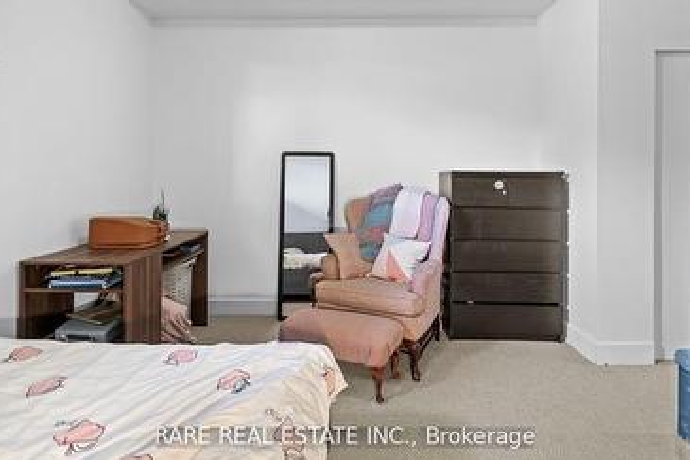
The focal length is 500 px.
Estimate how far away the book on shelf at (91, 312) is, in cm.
265.8
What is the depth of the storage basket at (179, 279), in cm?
360.9
